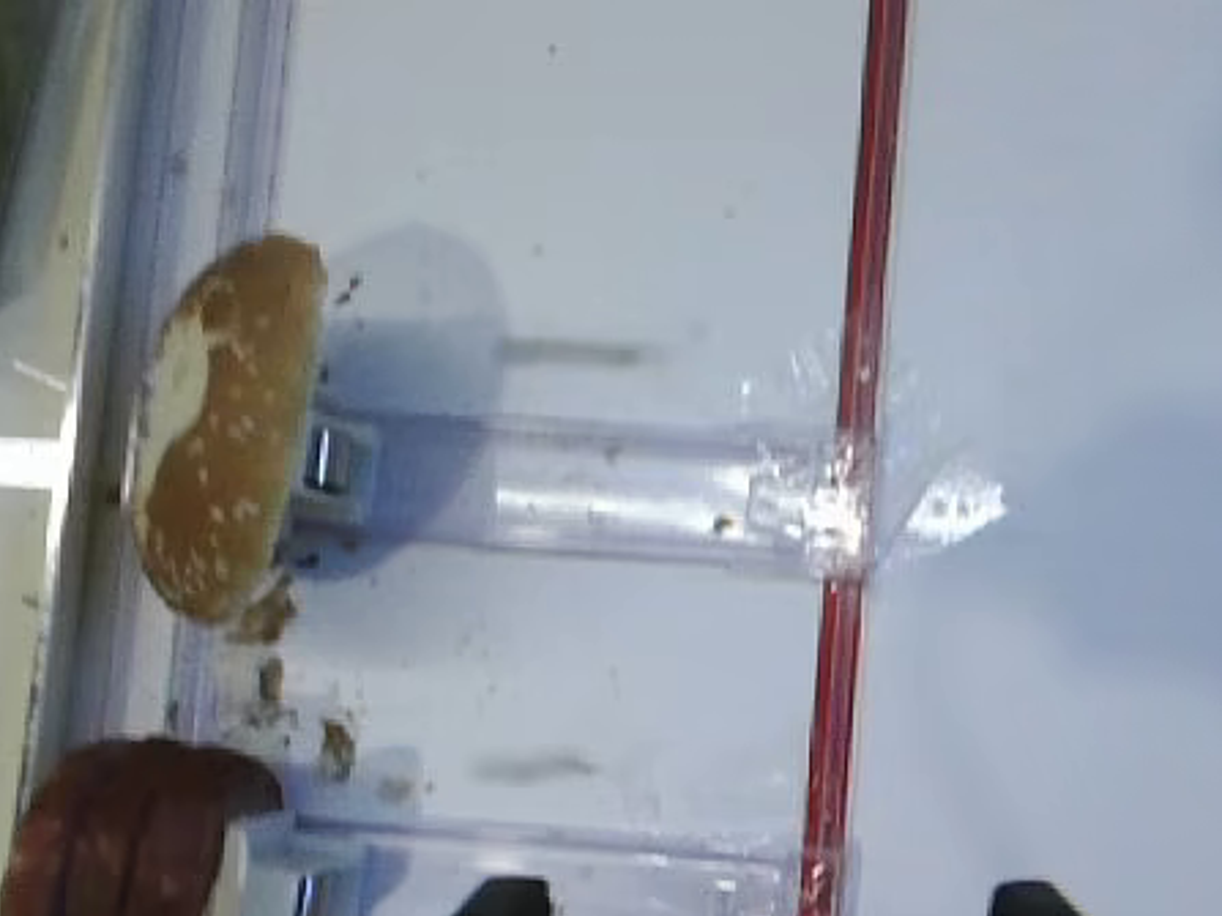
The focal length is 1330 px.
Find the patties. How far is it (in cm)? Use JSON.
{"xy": [124, 873], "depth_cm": 28.6}
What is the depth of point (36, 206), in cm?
35.8
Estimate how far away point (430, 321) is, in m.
0.35
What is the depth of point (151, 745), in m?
0.31
